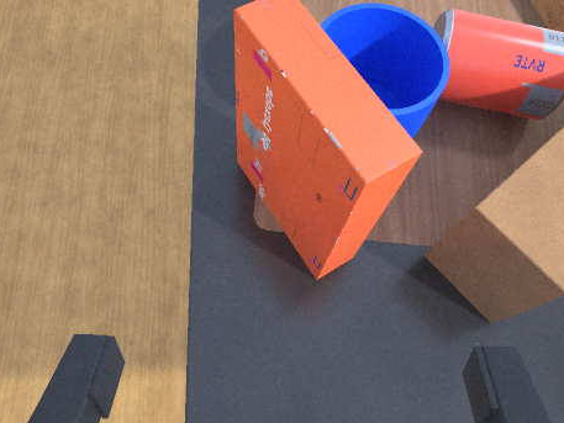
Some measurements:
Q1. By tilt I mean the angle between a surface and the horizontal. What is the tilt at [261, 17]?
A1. 0°.

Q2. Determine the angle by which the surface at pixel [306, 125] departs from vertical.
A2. 0°.

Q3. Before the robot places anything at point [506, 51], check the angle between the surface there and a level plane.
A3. 24°.

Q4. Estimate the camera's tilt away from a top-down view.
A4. 24°.

